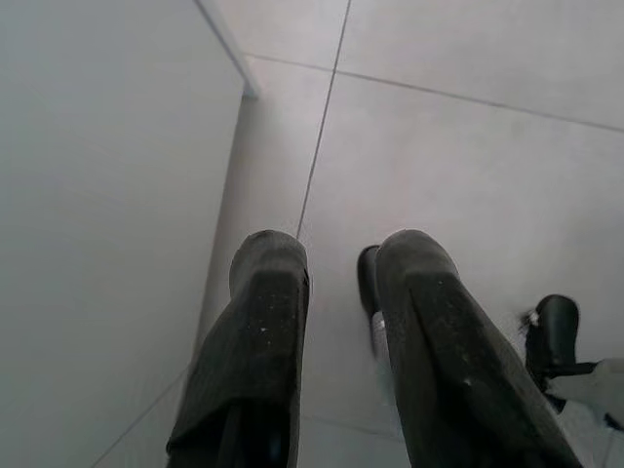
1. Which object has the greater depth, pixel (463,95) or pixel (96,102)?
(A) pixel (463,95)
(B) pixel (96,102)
A
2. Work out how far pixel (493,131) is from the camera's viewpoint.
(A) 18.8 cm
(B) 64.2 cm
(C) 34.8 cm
B
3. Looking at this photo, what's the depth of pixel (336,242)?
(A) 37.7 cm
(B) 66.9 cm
B
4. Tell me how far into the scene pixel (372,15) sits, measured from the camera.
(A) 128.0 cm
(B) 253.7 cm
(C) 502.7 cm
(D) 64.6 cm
D
